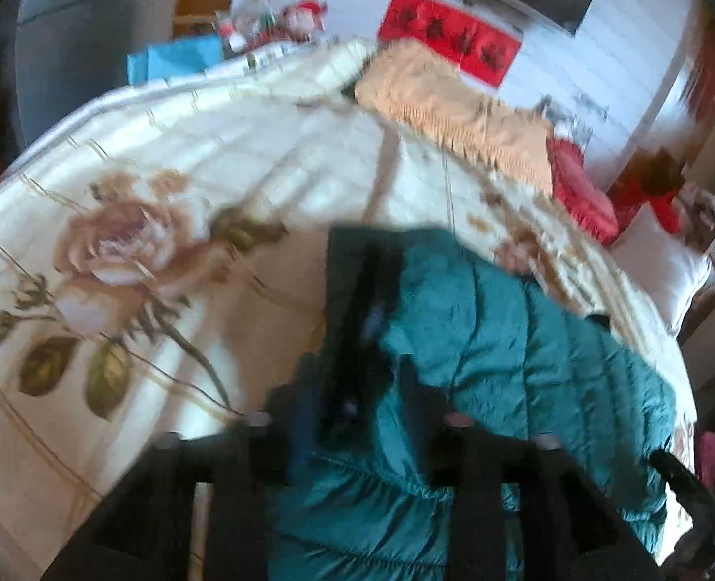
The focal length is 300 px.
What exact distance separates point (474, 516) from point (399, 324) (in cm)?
11.4

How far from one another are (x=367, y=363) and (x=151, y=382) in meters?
0.138

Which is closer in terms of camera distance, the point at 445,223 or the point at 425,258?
the point at 425,258

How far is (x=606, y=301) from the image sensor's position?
400 mm

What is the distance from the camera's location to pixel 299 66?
64.1cm

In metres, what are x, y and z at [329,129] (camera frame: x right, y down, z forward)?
(-0.046, -0.272, 0.457)

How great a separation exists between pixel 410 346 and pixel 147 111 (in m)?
0.477

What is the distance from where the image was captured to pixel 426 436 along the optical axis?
0.077 metres

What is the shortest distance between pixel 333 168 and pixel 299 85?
0.457 m

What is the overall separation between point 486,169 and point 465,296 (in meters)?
0.709

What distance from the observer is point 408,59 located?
2.348 feet

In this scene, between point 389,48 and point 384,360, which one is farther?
point 389,48

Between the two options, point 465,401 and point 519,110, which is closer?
point 465,401

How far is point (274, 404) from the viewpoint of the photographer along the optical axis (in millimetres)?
83

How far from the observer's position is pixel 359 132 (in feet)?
1.580

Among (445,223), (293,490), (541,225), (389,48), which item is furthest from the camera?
(389,48)

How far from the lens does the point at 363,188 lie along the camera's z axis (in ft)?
1.174

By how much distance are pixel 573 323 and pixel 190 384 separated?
278 millimetres

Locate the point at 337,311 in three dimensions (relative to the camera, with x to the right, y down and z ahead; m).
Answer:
(-0.012, 0.013, 0.185)

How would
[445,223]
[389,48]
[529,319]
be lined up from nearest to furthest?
1. [529,319]
2. [445,223]
3. [389,48]

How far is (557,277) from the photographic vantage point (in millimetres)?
358

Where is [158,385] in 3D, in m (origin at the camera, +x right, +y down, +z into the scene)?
(-0.126, 0.060, 0.154)

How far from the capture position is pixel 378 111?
71.9 centimetres
